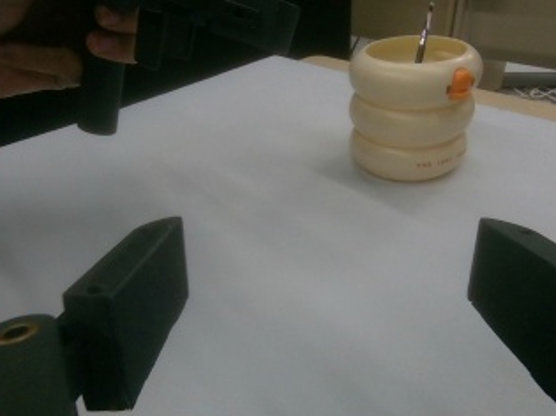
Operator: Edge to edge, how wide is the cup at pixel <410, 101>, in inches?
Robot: 3.8 inches.
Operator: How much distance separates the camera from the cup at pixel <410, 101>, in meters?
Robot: 0.281 meters.
